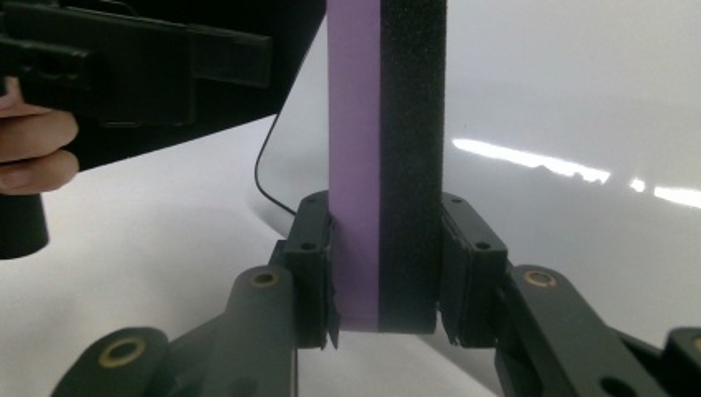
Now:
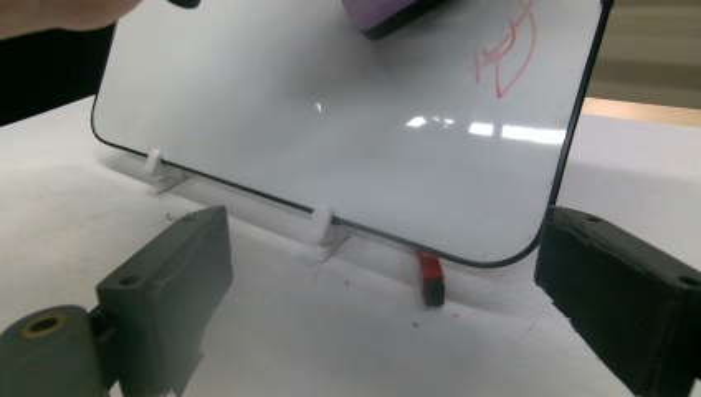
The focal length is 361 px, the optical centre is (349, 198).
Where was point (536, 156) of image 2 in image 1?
out of view
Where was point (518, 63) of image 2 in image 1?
out of view
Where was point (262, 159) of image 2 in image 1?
hidden
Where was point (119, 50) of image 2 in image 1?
[300, 101]
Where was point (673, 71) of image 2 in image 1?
out of view
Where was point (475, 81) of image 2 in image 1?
out of view
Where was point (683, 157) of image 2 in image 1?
out of view
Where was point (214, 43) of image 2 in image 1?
hidden
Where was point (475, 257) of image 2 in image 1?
out of view
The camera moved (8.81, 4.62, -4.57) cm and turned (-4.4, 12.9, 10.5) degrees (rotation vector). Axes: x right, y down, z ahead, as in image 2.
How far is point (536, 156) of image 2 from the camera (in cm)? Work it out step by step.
Match in image 1: out of view, so can't triangulate
Estimated depth: about 17.3 cm
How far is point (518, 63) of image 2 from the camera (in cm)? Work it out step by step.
Match in image 1: out of view, so can't triangulate
Estimated depth: about 18.0 cm
